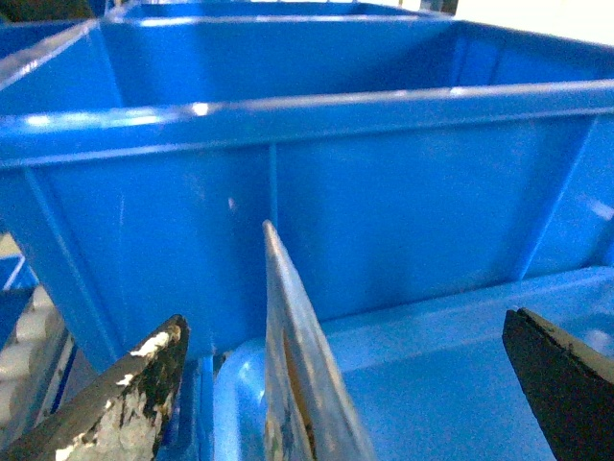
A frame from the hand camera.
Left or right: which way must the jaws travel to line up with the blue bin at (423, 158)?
Right.

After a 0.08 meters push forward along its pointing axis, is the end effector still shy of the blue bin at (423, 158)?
Yep.

